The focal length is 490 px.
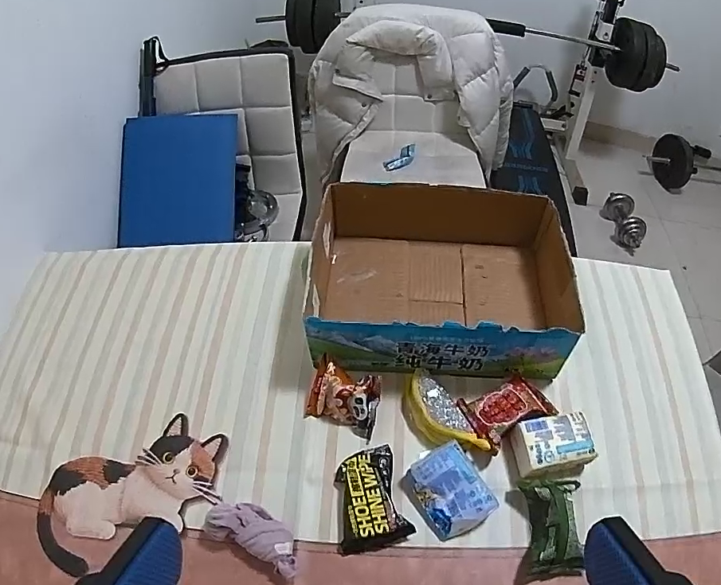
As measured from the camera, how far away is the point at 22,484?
1.600ft

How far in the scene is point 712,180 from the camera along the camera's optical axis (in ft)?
7.068

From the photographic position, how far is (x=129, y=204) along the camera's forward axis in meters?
1.038

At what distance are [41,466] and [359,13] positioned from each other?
1308 millimetres

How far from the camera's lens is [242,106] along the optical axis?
1124mm

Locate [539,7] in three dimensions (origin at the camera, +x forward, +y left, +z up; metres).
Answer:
(1.755, -0.732, 1.271)

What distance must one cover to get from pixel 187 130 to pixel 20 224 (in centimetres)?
47.7

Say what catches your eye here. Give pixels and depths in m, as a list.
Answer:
- orange snack bag (342, 395): 0.553 m
- printed cat (125, 489): 0.492 m
- green packet (551, 535): 0.446 m
- yellow pouch (437, 411): 0.551 m
- puffy jacket (428, 72): 1.324 m
- blue tissue pack (452, 491): 0.485 m

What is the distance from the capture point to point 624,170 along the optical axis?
6.859 ft

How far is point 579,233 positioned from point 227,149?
1.334m

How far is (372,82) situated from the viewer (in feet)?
4.416

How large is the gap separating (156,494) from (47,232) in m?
0.582

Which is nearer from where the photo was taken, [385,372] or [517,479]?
[517,479]

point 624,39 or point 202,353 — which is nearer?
point 202,353

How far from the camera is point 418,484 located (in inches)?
19.52

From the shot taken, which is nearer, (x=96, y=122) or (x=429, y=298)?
(x=429, y=298)

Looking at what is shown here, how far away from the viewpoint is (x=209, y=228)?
107.1 centimetres

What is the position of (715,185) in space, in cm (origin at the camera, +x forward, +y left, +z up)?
(211.8, -189.2, 68.1)
